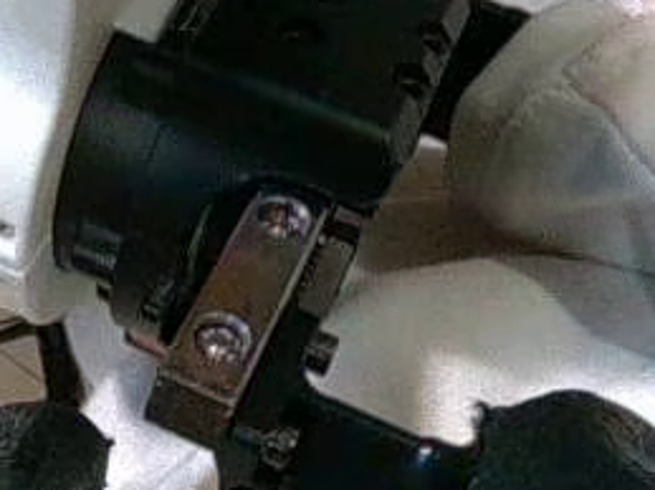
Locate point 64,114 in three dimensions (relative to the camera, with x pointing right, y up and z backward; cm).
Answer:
(-3.2, 1.6, -12.1)

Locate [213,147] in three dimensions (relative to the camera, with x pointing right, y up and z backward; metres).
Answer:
(-0.014, 0.012, -0.125)

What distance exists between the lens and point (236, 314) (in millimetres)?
117

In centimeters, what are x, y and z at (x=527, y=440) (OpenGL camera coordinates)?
(1.9, -1.9, -9.9)

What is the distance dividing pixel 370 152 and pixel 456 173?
1.82 inches

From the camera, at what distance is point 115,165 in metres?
0.125

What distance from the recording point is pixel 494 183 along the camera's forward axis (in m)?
0.168

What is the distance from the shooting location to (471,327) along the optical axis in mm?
164

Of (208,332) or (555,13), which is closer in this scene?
(208,332)

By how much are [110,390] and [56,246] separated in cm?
5.5

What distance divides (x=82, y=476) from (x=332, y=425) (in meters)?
0.033

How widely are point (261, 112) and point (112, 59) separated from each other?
1.9cm

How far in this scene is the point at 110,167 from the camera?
0.126 metres

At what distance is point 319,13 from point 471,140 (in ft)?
0.133

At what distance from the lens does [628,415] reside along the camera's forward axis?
0.099 meters

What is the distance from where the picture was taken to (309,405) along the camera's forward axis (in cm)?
11.8

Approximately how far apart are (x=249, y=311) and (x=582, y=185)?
0.066m

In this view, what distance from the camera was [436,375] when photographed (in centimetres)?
16.0

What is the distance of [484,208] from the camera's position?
0.173 metres
